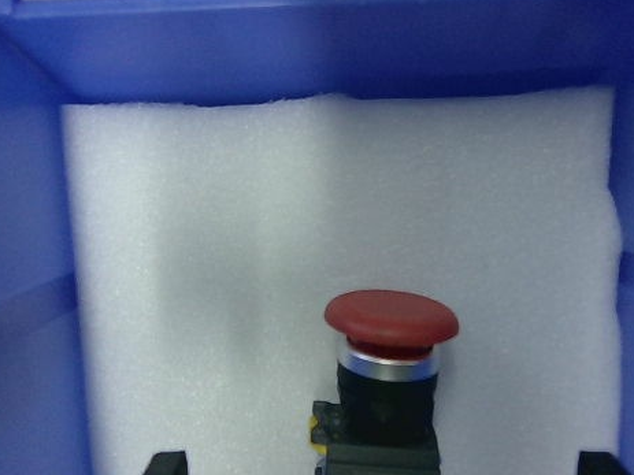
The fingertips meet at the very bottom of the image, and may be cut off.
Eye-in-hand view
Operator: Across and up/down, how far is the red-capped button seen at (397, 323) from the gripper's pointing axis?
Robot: right 3 millimetres and up 32 millimetres
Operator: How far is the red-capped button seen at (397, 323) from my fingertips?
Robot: 36 millimetres
